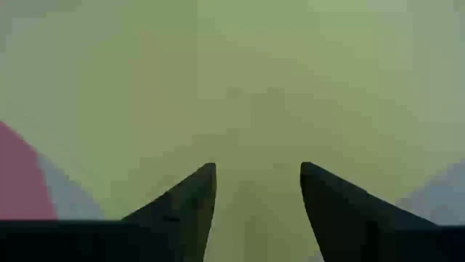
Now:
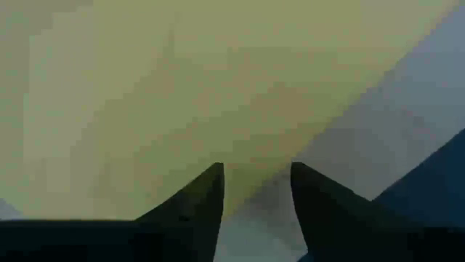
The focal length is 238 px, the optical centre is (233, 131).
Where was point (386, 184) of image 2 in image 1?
out of view
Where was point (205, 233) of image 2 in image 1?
on the gripper
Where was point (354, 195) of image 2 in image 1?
on the gripper
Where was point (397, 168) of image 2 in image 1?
out of view
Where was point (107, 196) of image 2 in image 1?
hidden
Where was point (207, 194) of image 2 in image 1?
on the gripper
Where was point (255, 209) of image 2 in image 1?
out of view
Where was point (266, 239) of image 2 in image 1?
out of view
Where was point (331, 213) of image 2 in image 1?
on the gripper
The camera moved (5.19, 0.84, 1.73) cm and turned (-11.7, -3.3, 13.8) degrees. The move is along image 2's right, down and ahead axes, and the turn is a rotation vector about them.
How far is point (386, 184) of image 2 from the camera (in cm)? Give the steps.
Match in image 1: out of view, so can't triangulate
Estimated depth: about 11.6 cm
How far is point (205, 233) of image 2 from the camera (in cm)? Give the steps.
Match in image 1: it moves with the camera, so can't triangulate
Estimated depth: about 6.8 cm
